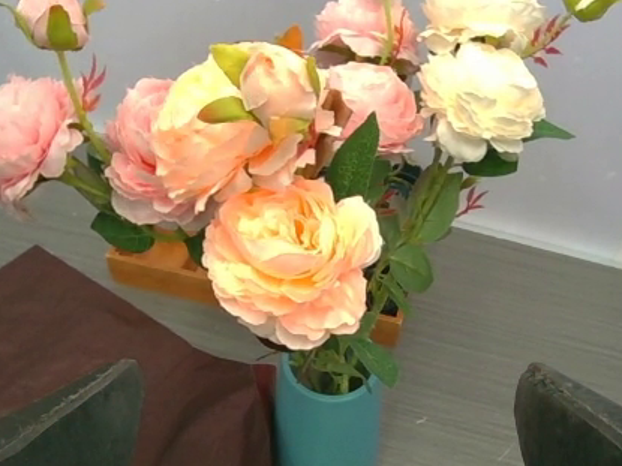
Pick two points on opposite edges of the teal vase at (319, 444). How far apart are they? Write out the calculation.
Real size: about 8.4 cm
Edges: (274, 442), (377, 448)
Apparent size = sqrt((377 - 274)^2 + (448 - 442)^2) = 103 px
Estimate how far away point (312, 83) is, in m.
0.21
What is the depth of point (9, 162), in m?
0.28
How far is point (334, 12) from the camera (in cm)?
40.6
